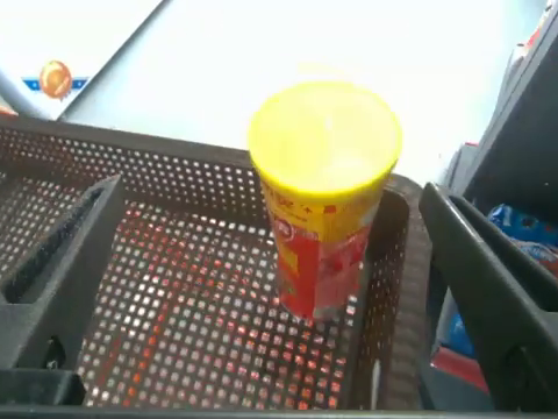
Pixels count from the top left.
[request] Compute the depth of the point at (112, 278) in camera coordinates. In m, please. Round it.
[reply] 0.39
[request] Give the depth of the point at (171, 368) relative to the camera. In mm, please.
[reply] 340
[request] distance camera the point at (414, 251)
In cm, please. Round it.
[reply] 31
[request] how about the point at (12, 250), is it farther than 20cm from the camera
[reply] yes
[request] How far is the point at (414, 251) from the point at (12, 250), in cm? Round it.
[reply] 41
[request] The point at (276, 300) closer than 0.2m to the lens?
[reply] no
